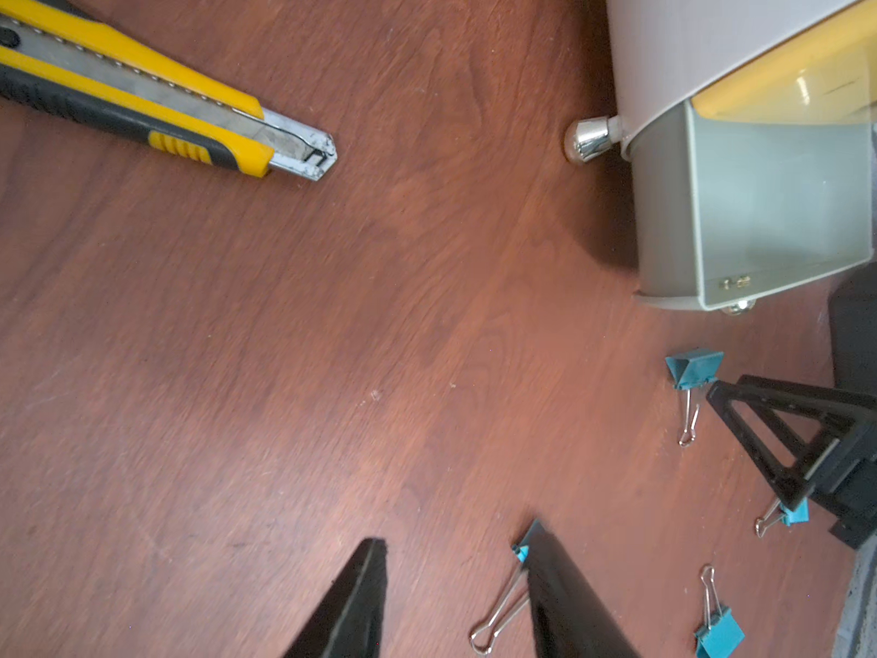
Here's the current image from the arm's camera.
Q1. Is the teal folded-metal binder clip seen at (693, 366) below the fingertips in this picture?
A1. No.

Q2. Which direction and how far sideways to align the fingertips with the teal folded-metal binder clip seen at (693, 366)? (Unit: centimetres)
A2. 19.4 cm to the right.

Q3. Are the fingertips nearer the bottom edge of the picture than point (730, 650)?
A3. No.

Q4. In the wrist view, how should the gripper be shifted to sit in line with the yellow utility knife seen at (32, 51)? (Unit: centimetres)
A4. 13.5 cm to the left, 11.1 cm up.

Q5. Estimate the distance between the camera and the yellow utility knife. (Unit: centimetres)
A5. Approx. 11.6 cm.

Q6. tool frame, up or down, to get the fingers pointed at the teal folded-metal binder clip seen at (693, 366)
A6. Down.

